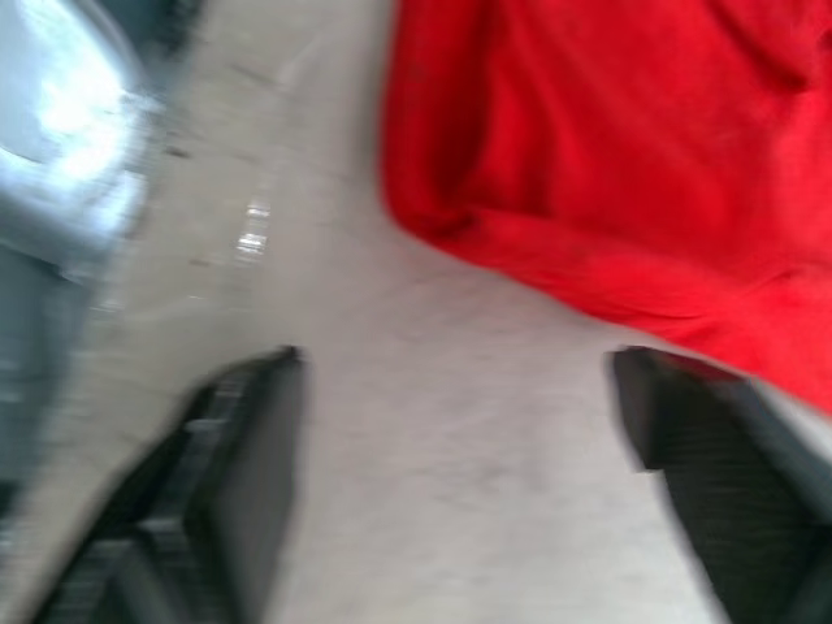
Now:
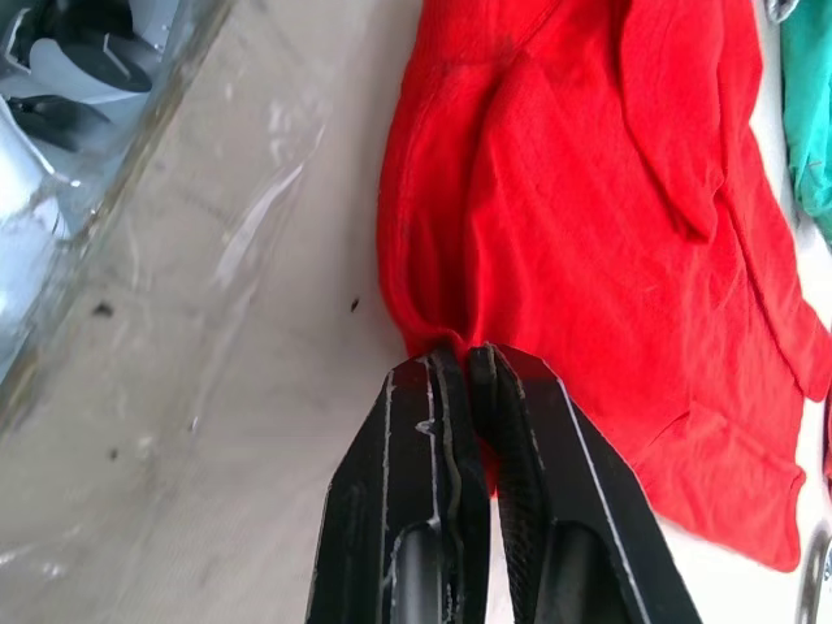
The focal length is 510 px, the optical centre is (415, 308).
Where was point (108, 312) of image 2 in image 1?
[183, 156]
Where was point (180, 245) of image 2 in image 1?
[229, 103]
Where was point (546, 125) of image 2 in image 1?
out of view
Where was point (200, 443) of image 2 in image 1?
[267, 260]
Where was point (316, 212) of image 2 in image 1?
[338, 71]
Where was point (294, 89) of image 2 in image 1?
out of view
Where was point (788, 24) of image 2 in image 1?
out of view
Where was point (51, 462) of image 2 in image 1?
[159, 262]
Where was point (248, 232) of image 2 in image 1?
[282, 91]
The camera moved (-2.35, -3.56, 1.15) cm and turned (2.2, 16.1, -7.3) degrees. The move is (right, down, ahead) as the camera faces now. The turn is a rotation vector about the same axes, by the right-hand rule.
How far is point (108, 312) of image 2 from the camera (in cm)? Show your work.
Match in image 1: (183, 156)
Lens distortion: small
Corrected for the turn = (183, 156) rotated by (-2.2, -16.1, 7.3) degrees = (10, 108)
Disparity in y = 108 - 312 = -204 px
Pixels from centre = 108 - 308 = -200 px
Depth = (focal length * move down - pixels from centre * move ahead) / disparity = (510 * (-3.56) - (-200) * 1.15) / (-204) = (-1815.6 - (-230)) / (-204) = -1585.6 / (-204) = 7.8 cm
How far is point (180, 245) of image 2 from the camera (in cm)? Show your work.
Match in image 1: (229, 103)
Lens distortion: small
Corrected for the turn = (229, 103) rotated by (-2.2, -16.1, 7.3) degrees = (81, 62)
Disparity in y = 62 - 245 = -183 px
Pixels from centre = 62 - 308 = -246 px
Depth = (focal length * move down - pixels from centre * move ahead) / disparity = (510 * (-3.56) - (-246) * 1.15) / (-183) = (-1815.6 - (-282.9)) / (-183) = -1532.7 / (-183) = 8.4 cm
